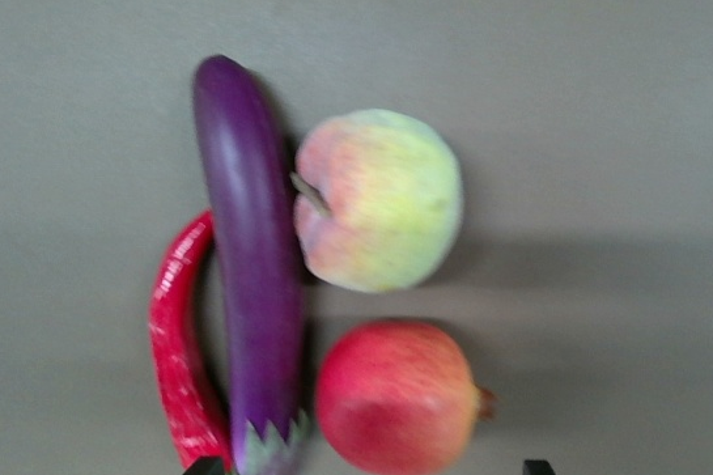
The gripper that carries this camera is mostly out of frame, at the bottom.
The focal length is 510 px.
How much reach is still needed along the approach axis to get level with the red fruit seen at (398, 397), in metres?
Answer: That'd be 0.057m.
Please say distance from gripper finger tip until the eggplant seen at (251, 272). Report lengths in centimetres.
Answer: roughly 11.7cm
